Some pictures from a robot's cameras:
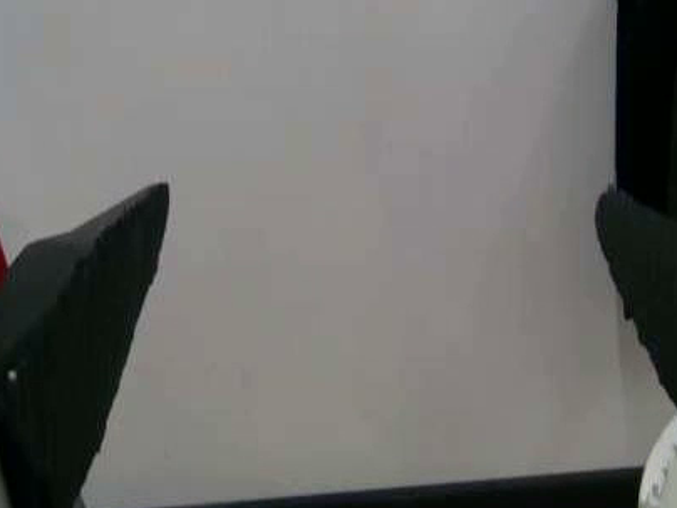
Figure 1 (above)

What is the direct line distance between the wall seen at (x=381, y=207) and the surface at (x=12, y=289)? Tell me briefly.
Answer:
Close to 450 millimeters.
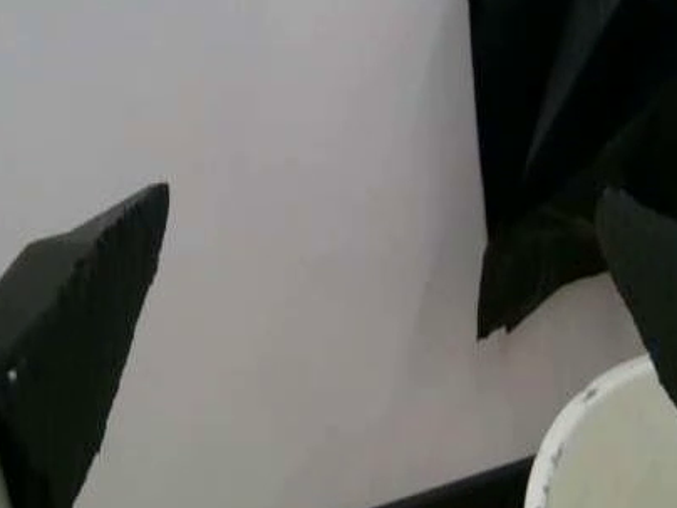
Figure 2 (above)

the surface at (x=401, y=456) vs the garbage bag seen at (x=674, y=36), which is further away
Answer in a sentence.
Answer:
The surface at (x=401, y=456) is farther.
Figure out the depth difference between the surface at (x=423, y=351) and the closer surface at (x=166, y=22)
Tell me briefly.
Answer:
Around 129 millimeters, I think.
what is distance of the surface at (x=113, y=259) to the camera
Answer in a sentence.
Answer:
It's roughly 100 millimeters from the lens.
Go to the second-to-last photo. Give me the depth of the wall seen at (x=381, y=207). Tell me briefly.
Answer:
Approximately 525 millimeters.
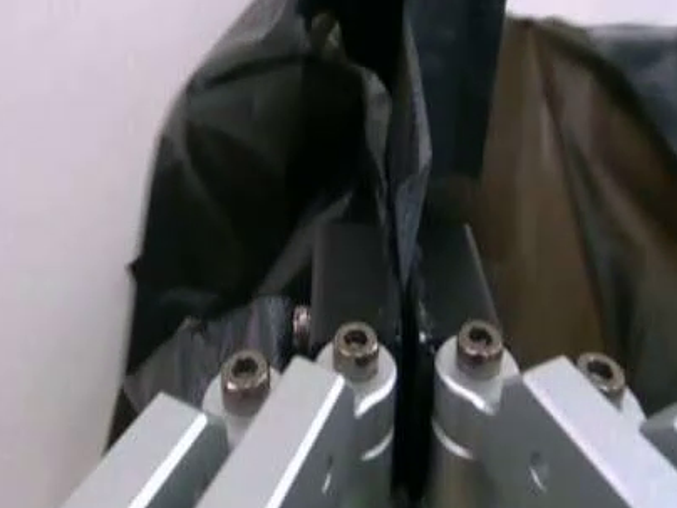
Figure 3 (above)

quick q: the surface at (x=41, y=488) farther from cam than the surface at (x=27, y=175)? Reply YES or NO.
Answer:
YES
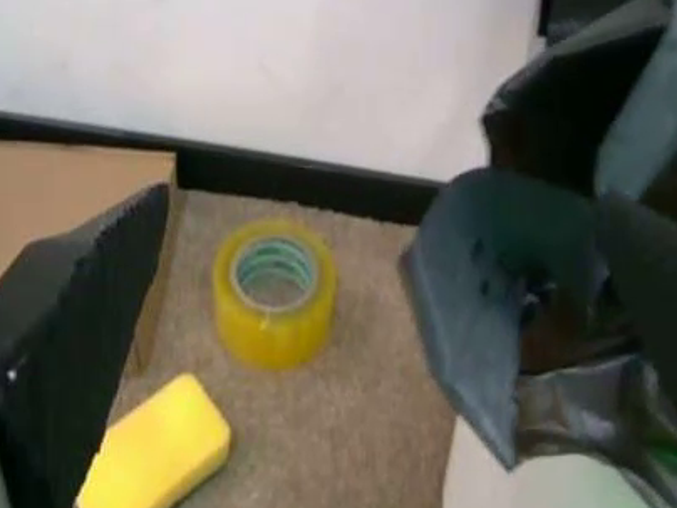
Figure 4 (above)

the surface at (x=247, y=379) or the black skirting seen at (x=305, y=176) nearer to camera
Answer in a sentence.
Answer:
The surface at (x=247, y=379) is closest.
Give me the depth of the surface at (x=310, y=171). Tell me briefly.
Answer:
Around 641 millimeters.
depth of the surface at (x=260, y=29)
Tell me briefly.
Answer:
About 566 millimeters from the camera.
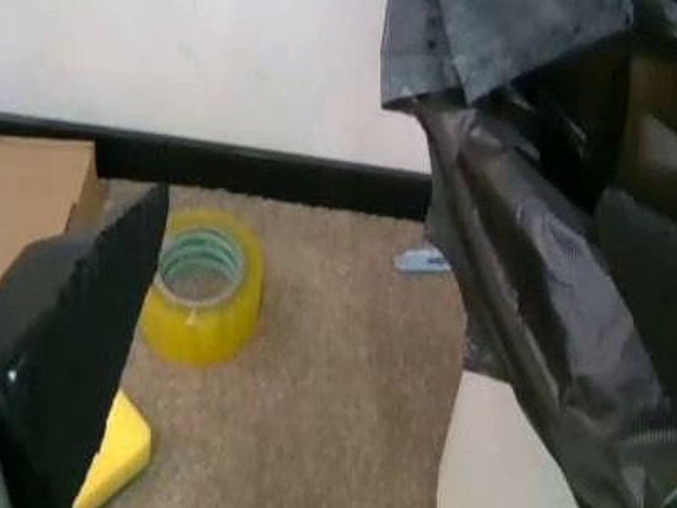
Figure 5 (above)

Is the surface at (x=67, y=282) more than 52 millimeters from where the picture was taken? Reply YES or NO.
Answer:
YES
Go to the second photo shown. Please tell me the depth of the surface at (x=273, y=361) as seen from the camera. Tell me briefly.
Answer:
Roughly 524 millimeters.
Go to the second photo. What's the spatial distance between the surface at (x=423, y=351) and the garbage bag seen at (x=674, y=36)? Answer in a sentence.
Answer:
It's about 299 millimeters.
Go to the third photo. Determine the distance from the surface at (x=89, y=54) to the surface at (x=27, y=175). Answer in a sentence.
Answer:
It comes to 74 millimeters.
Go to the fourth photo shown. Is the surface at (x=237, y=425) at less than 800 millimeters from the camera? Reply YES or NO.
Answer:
YES
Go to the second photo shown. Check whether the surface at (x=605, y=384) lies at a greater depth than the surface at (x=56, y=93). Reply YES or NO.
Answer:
NO
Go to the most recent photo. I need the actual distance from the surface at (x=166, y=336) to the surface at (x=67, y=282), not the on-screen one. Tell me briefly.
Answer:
Approximately 434 millimeters.
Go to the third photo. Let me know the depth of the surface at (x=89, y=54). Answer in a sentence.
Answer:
The surface at (x=89, y=54) sits about 359 millimeters away.
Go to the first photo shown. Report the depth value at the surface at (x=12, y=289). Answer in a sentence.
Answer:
The surface at (x=12, y=289) sits about 87 millimeters away.
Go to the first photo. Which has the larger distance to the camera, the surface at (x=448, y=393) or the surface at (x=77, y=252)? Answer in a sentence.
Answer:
It's the surface at (x=448, y=393).
